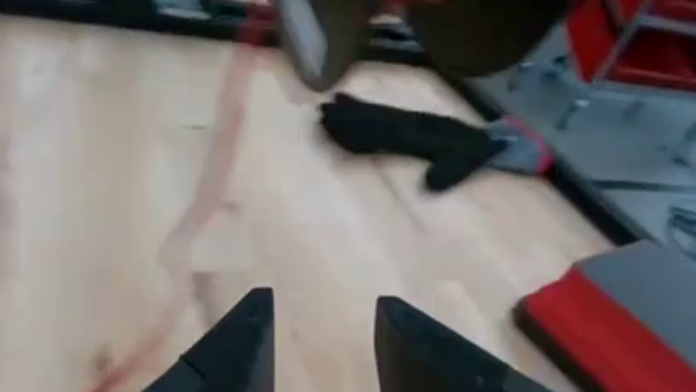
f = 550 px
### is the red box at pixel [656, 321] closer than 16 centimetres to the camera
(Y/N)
N.

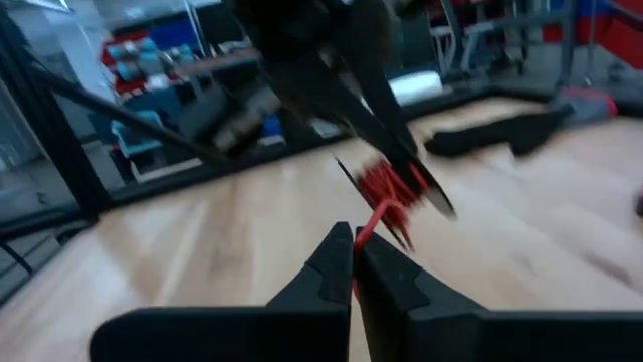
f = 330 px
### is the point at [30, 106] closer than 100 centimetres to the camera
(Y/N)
Y.

